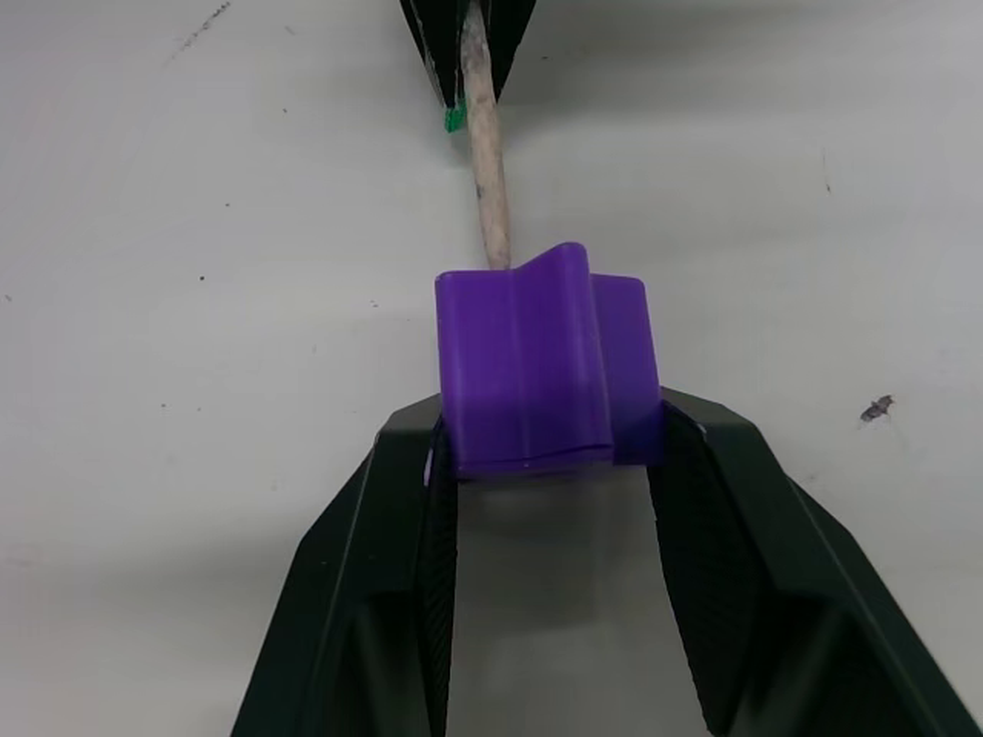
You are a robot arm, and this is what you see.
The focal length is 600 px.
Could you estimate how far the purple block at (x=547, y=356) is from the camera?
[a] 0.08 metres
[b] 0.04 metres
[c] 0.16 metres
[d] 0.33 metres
a
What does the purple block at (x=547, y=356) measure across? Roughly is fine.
0.03 metres
